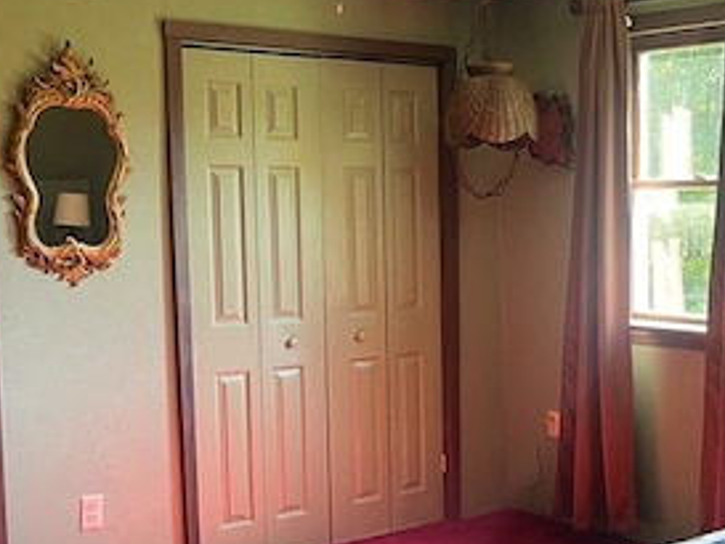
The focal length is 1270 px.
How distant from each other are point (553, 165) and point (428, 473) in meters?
1.42

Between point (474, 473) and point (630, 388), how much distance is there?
3.18 feet

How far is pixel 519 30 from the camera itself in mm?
5413

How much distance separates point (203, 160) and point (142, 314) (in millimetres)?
610

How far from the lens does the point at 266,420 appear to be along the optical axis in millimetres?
4983

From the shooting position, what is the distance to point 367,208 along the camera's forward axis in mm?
5213

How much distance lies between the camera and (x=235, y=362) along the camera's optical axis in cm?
490

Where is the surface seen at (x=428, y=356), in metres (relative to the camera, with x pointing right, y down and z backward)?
(0.29, 0.36, -5.43)

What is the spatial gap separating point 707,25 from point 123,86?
6.90ft

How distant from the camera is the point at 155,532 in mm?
4692

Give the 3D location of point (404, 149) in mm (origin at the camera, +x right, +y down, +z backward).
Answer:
(181, -503, -5303)

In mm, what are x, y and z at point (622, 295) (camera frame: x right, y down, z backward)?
(1013, 92, -4874)

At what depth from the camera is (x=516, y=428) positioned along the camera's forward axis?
558 centimetres

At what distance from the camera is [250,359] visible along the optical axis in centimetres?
493

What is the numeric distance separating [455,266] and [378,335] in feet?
1.54

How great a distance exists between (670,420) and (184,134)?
2.13m

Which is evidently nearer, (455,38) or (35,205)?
(35,205)

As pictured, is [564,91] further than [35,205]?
Yes

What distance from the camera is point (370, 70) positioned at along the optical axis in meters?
5.20

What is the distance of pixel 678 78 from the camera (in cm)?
485
